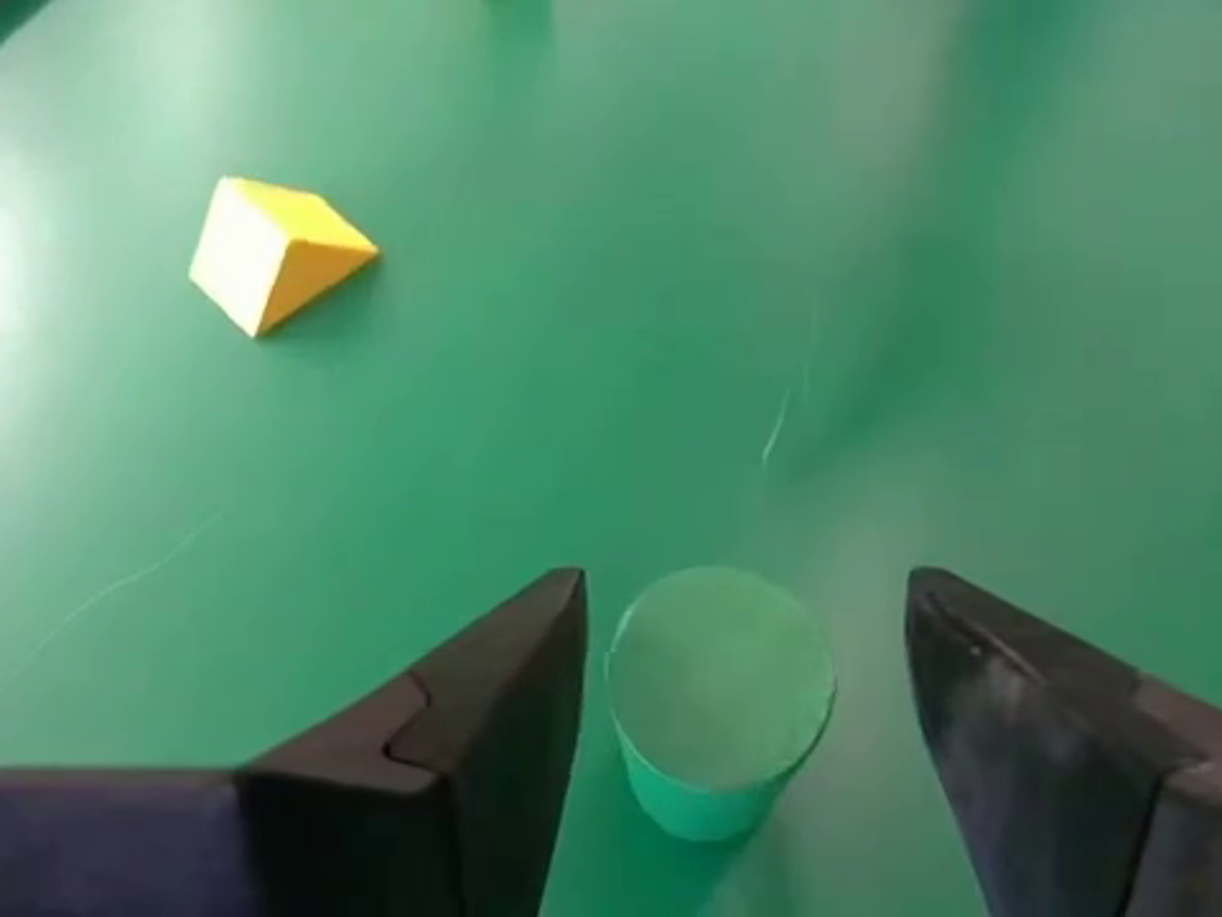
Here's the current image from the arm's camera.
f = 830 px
Suppose another picture is butted against this photo's right edge. Is the yellow wedge nearer that shared border than the opposite edge? -> no
When adding a border on one side to centre the yellow wedge, which side is left without a border, right or left? -> right
If I tell someone to run a cable straight from the camera to one object, which needs more cable, the green cylinder block @ <721, 701> or the yellow wedge? -> the yellow wedge
If a horizontal line swept up the image from its bottom edge, which would it touch first, the green cylinder block @ <721, 701> or the yellow wedge? -> the green cylinder block
